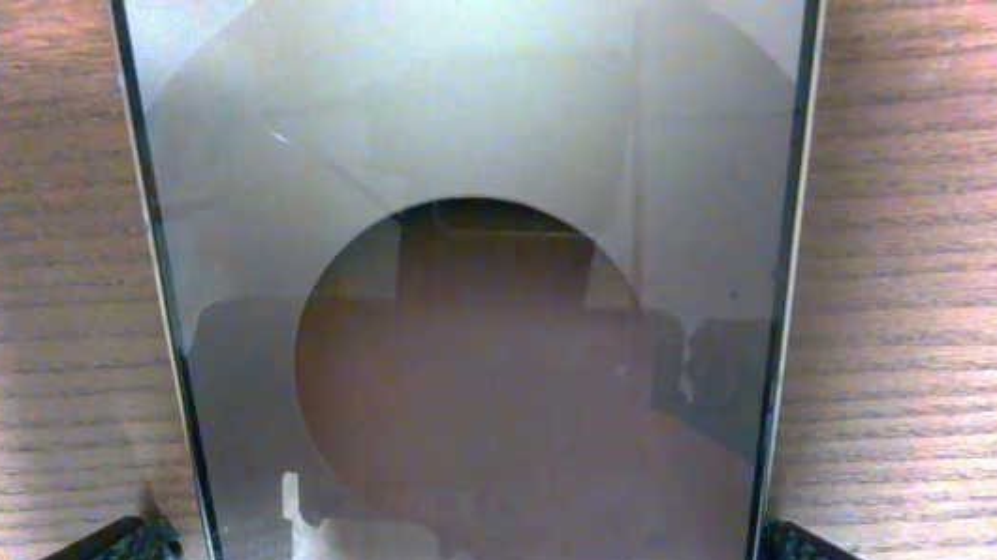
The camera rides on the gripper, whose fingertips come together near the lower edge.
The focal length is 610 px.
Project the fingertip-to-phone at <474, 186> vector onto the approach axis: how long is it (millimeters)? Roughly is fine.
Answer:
9mm.
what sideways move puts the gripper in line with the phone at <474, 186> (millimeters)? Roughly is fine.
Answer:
Right by 3mm.
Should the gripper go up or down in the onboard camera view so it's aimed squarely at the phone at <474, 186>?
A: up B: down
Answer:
A
